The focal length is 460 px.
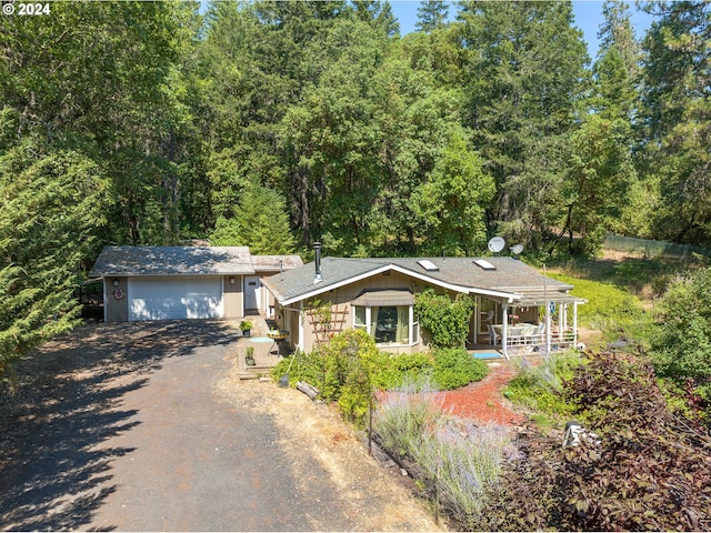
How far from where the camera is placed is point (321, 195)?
37.7 meters

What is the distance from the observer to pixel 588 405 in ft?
16.5

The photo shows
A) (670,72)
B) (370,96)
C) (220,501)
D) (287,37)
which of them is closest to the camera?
(220,501)

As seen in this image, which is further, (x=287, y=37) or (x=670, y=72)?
(x=287, y=37)

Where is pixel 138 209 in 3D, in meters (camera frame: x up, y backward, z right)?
(4.23, -34.16, -16.04)

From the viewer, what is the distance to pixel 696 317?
37.2ft

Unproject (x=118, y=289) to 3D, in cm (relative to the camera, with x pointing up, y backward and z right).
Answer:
(-109, -2216, -1136)

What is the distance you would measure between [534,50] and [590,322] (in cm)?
2151

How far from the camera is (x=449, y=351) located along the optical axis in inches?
580

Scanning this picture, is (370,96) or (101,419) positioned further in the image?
(370,96)

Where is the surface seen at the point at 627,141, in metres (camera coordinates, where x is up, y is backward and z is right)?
(7.00, -25.92, 15.22)

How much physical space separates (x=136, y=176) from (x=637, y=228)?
3605cm

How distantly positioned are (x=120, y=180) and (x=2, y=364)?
43.2 ft

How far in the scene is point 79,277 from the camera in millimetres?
16562

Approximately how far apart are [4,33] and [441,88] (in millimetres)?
27423

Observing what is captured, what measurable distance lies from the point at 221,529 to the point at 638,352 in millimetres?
6673

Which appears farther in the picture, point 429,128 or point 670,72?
point 429,128

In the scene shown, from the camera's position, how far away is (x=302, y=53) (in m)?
38.1

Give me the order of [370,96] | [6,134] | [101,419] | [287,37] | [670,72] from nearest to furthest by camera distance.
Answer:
[101,419] → [6,134] → [670,72] → [370,96] → [287,37]

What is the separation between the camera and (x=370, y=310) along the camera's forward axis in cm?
1462

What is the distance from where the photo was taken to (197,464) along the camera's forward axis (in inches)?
340

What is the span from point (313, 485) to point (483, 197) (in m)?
24.5

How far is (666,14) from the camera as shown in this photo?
23281 millimetres
